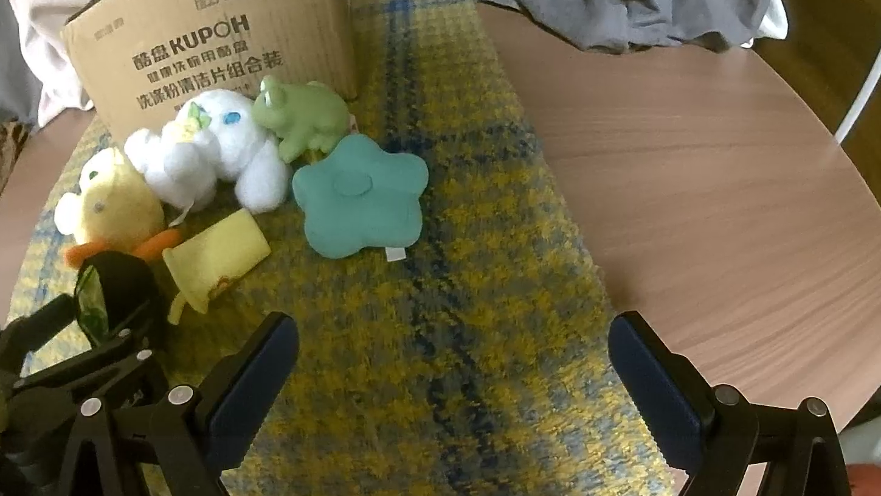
### How far from the camera would you say the white plush at (211, 142) is in meters? Tell me briefly.
In this image, the depth of the white plush at (211, 142) is roughly 0.189m.

### Can I get the width of the teal star at (357, 199) in meters? Tell me briefly.
Edge to edge, the teal star at (357, 199) spans 0.073m.

### What's the distance between the box at (252, 1) and the teal star at (357, 199) in meters? Tell me briefly.
The straight-line distance between the box at (252, 1) and the teal star at (357, 199) is 0.154m.

